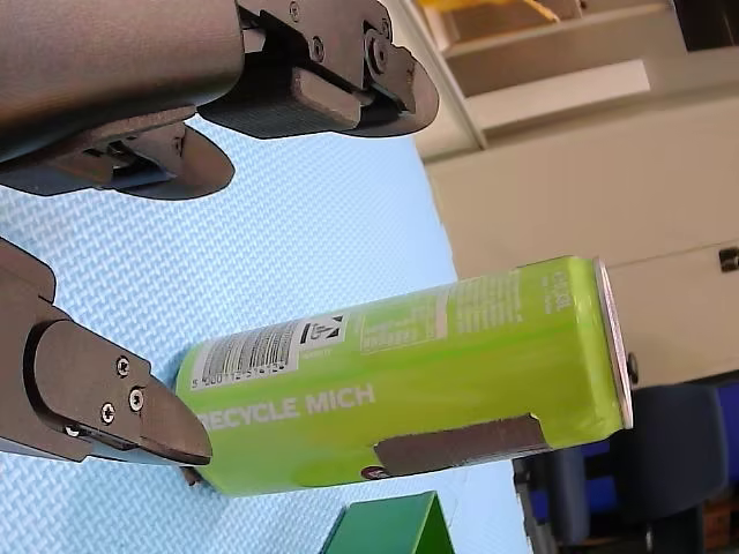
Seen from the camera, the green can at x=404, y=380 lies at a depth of 0.22 meters.
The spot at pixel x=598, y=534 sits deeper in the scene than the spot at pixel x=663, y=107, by 0.49 meters.
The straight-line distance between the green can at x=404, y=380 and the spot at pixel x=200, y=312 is 0.09 meters.
